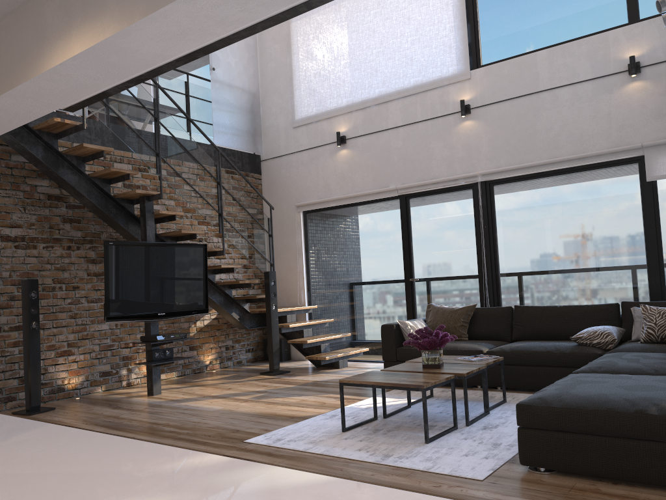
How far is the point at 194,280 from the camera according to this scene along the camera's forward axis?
238 inches

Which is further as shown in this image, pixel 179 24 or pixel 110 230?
pixel 110 230

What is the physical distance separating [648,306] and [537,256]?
148 centimetres

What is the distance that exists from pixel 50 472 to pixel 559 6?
6.46 metres

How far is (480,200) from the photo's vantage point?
6406 mm

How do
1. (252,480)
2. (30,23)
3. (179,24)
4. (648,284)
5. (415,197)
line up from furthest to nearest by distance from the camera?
1. (415,197)
2. (648,284)
3. (30,23)
4. (179,24)
5. (252,480)

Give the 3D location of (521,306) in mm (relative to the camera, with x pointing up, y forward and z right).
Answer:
(-471, 5651, 1851)

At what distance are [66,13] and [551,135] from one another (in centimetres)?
466

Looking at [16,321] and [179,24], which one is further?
[16,321]

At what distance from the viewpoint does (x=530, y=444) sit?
2.85m

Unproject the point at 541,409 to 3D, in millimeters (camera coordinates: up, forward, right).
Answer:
(-736, 2815, 1017)

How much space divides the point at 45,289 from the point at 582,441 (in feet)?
16.7

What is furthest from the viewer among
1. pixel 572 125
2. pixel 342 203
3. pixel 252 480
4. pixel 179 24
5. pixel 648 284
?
pixel 342 203

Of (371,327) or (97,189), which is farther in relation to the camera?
(371,327)

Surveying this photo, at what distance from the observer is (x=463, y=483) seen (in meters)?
2.77

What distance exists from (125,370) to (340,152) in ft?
12.3

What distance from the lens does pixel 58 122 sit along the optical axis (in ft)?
16.7

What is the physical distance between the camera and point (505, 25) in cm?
629

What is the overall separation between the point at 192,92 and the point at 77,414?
4.40 metres

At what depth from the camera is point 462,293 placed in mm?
6586

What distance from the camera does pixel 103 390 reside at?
243 inches

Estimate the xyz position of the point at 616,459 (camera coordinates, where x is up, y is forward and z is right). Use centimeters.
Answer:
(-91, 261, 128)

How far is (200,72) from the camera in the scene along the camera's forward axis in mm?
9305
